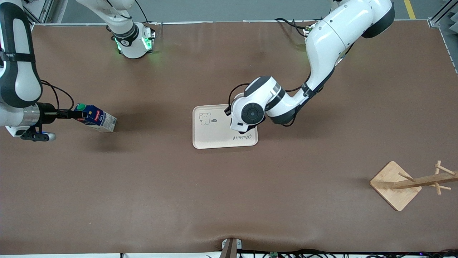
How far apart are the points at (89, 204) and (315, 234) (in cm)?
96.3
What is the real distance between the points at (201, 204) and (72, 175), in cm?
60.5
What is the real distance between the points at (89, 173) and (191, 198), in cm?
48.6
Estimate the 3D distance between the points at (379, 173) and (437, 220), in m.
0.271
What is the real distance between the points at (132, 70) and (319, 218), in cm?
116.3
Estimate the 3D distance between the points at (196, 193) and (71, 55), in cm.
103.8
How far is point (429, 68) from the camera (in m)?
1.235
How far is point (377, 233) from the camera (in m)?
0.957
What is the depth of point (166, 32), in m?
1.345
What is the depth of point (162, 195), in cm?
103.3
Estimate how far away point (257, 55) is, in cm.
127.2
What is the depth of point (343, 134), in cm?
111.2
